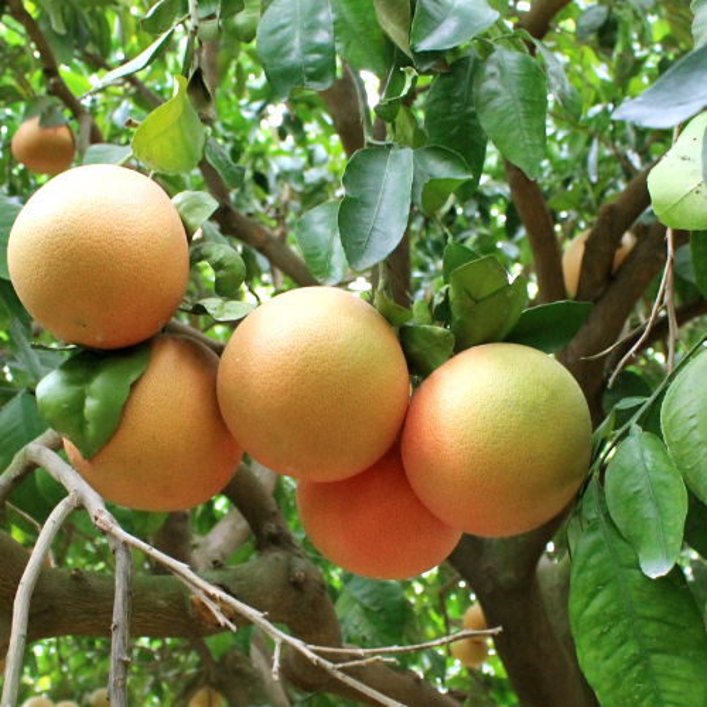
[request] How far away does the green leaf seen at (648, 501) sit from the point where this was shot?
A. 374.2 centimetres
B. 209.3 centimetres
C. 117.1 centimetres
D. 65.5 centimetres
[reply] D
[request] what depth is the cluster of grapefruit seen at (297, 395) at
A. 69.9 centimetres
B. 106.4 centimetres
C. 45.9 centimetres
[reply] A
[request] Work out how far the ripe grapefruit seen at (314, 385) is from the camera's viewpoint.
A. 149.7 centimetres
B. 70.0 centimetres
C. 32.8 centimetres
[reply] B
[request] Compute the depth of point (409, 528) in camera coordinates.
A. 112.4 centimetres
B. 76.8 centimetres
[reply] B
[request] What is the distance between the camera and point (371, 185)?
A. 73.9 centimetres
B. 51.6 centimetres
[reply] A
